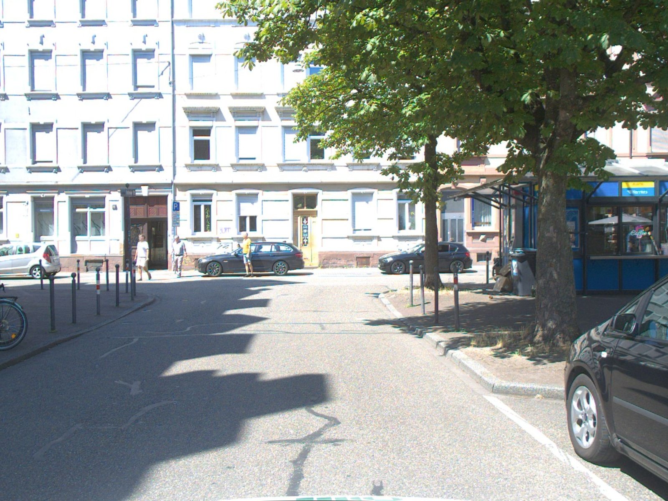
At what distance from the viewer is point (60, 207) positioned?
3438cm

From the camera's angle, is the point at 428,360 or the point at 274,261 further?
the point at 274,261

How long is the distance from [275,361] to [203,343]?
84.9 inches

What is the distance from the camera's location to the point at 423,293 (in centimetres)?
1674

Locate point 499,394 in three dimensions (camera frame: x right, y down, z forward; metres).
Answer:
(1.77, 1.46, 7.27)

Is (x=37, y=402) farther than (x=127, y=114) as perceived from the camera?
No

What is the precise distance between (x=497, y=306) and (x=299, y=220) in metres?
21.6

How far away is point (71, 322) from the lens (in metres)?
13.4

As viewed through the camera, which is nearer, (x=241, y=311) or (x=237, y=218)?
(x=241, y=311)

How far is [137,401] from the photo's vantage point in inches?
267

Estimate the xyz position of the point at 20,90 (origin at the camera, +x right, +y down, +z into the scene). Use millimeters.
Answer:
(-16110, -7828, 34169)

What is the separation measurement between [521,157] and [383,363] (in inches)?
134

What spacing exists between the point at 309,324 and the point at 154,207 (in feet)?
78.4

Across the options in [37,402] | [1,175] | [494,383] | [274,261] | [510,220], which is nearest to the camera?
[37,402]

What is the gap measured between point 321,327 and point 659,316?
8.26m

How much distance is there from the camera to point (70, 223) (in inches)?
1359

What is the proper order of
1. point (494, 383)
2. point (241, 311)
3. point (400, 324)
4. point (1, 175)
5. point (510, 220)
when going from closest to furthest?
point (494, 383)
point (400, 324)
point (241, 311)
point (510, 220)
point (1, 175)

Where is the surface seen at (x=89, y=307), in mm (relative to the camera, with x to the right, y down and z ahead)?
(-5880, 1323, 16085)

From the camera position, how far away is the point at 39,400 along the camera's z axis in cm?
704

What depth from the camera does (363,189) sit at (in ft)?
116

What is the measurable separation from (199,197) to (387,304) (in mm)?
20854

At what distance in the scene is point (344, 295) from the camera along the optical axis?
18.8 m

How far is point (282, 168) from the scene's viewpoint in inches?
1378
